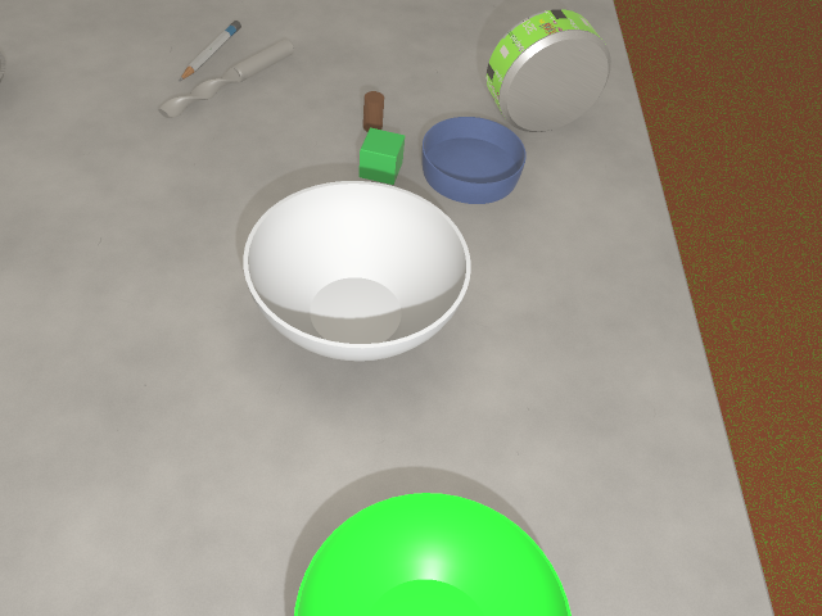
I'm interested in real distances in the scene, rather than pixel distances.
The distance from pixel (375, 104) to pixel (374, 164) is 0.053 m.
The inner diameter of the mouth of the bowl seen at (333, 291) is 0.119 m.
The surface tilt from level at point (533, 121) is 90 deg.
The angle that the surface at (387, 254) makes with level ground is 45 deg.
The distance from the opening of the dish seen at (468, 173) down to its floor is 0.017 m.
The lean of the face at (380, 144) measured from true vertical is 90 deg.
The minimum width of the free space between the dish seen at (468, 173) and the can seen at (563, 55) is 0.009 m.
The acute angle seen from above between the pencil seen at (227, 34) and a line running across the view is 69 deg.
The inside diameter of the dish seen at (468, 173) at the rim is 0.070 m.
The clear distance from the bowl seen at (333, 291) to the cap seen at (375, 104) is 0.113 m.
